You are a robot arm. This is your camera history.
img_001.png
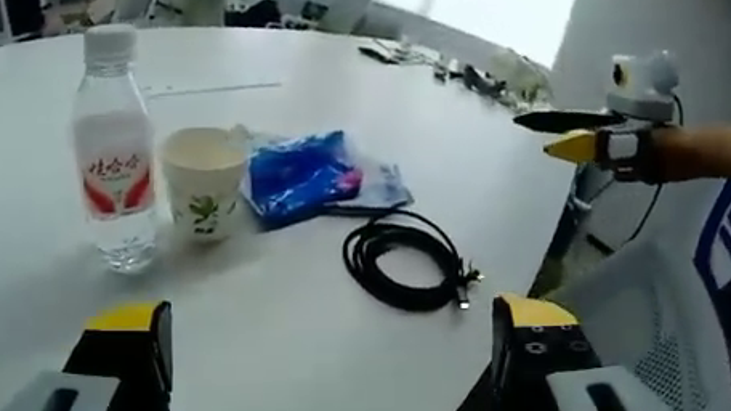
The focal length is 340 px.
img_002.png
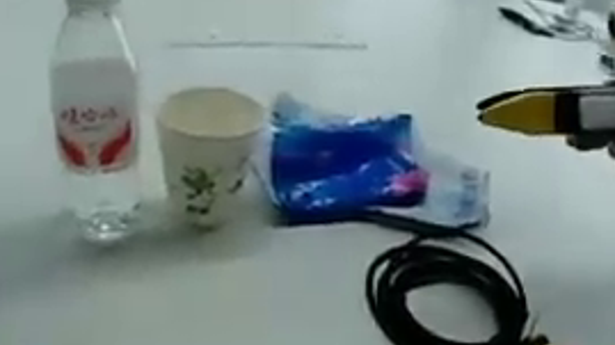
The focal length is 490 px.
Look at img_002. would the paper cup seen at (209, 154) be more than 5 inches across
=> no
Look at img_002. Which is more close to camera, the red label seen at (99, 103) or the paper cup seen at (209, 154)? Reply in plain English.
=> Comparing the red label seen at (99, 103) and the paper cup seen at (209, 154), the smaller distance from the camera belongs to the red label.
